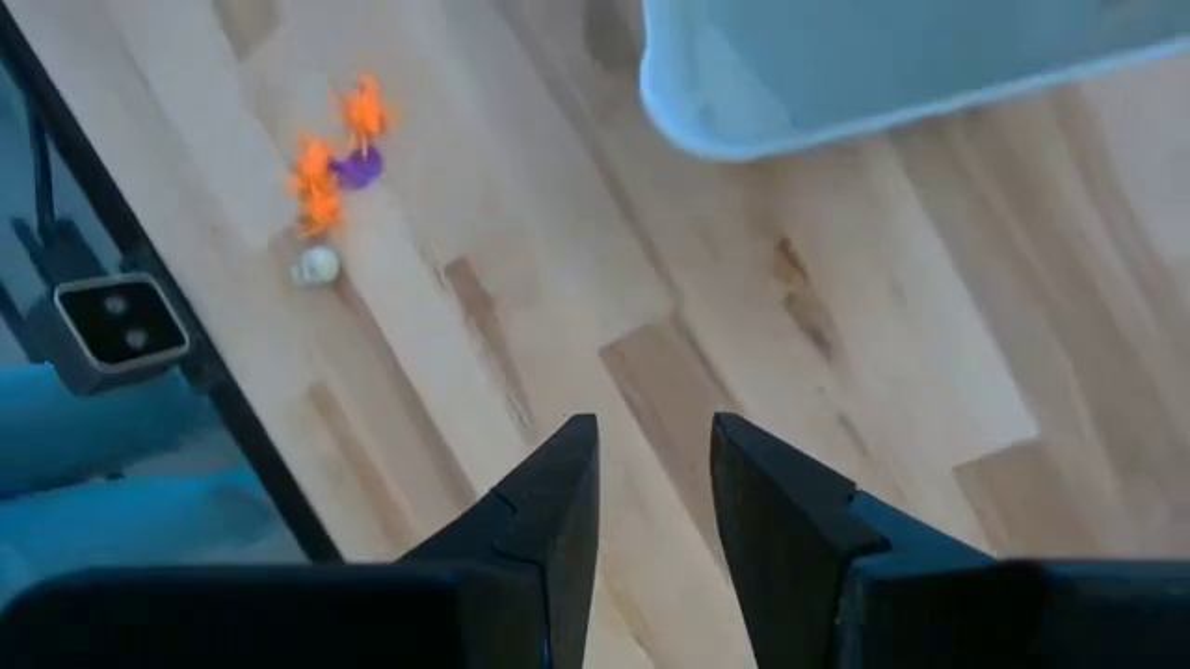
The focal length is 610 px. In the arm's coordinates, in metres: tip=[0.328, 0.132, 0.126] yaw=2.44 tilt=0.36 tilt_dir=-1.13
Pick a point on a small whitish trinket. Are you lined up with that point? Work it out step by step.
Small whitish trinket: pixel (317, 268)
Going straight down, the gripper lands at: (749, 316)
Gap right in the picture ~ -0.186 m
Gap up in the picture ~ 0.014 m
Picture right, in the arm's axes = (cos(yaw), sin(yaw)) = (cos(2.44), sin(2.44)) = (-0.764, 0.645)
Picture up, in the arm's axes = (-sin(yaw), cos(yaw)) = (-0.645, -0.764)
Move = gap right * picture right + gap up * picture up = -0.186 * (-0.764, 0.645) + 0.014 * (-0.645, -0.764) = (0.133, -0.131) m
New position = tip + move = (0.328, 0.132) + (0.133, -0.131) = (0.461, 0.001) m
Length of the move = sqrt(0.133**2 + (-0.131)**2) = 0.187 m
Lined up (within 0.02 m)? 0.187 >= 0.02, so no
